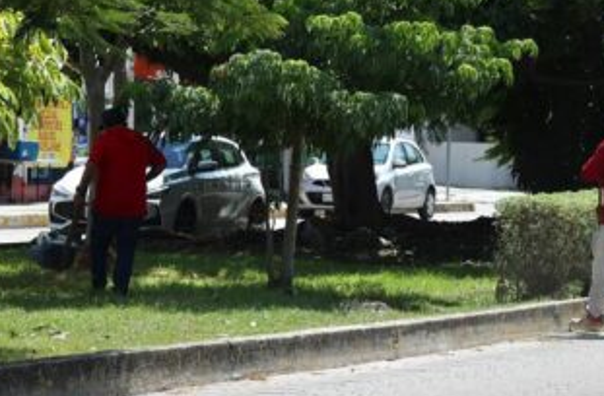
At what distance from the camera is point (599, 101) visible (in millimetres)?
27724

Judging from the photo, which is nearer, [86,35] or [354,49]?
[86,35]

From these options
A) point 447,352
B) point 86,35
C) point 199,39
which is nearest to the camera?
point 86,35

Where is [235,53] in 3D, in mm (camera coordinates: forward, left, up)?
(19064, 631, 1382)

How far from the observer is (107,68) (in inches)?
893

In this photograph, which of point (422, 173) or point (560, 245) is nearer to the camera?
point (560, 245)

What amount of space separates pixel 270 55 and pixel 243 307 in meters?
2.29

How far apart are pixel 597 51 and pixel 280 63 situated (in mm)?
9139

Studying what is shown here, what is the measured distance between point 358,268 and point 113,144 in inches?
221

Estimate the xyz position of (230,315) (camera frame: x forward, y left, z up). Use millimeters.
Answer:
(17124, 618, -1009)

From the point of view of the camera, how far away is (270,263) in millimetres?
20275

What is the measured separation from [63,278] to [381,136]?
4.21 metres

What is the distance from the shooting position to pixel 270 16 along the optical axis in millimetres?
14978

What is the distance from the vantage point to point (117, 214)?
18.7m

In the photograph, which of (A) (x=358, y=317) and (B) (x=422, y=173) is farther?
(B) (x=422, y=173)

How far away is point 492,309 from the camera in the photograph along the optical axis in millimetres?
17819

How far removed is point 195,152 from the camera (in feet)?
70.8

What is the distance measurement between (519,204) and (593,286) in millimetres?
1925

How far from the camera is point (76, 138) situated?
152 ft

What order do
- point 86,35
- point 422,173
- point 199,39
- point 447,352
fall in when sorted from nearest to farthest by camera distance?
point 86,35, point 447,352, point 199,39, point 422,173

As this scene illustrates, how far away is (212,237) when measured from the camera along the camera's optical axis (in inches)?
1095

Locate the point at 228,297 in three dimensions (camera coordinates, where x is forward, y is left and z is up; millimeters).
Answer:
(18966, 702, -952)

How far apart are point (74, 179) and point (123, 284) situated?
10955mm
